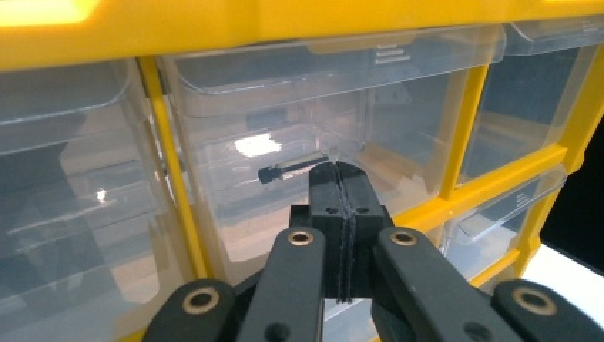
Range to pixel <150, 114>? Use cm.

6.8 centimetres.

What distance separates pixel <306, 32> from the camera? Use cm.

7.5 centimetres.

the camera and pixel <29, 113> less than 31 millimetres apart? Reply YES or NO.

NO.

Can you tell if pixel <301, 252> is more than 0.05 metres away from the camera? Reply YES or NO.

YES.

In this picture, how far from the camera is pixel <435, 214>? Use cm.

15.3 centimetres.

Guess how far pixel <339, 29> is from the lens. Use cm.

7.9 centimetres.

